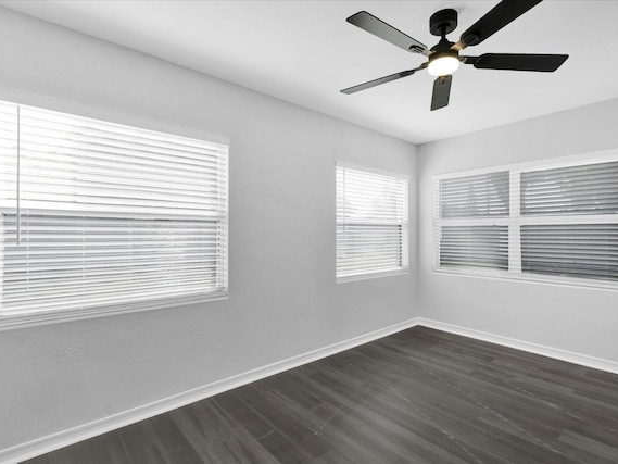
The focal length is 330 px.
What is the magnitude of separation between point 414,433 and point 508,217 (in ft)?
9.68

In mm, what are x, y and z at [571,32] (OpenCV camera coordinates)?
(1784, -1355, 2169)

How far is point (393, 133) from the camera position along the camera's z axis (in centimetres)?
444

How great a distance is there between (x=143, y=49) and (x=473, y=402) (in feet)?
12.5

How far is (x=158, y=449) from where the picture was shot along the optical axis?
2151 mm

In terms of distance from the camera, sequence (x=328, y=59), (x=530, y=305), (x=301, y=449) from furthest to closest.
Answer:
(x=530, y=305), (x=328, y=59), (x=301, y=449)

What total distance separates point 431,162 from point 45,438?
198 inches

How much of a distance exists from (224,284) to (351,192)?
77.1 inches

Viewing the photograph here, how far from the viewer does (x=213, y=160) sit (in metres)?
2.91

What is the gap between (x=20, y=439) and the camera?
206 cm

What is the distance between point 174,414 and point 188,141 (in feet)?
7.13

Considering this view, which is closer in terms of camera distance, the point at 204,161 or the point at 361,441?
the point at 361,441

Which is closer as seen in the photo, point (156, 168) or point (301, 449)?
point (301, 449)

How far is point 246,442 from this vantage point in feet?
7.25

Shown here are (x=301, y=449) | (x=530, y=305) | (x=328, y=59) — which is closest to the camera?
(x=301, y=449)

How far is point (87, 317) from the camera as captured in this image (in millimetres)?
2287

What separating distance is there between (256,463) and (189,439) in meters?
0.54

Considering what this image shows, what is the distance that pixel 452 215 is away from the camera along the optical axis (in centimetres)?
465

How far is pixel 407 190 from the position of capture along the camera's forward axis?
4.86m

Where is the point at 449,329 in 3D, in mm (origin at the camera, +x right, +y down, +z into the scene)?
(1980, 1377, 4556)

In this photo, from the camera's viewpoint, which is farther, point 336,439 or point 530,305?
point 530,305

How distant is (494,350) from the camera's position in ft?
12.5

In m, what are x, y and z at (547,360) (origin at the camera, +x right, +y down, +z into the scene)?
(2.63, 1.41, 3.52)
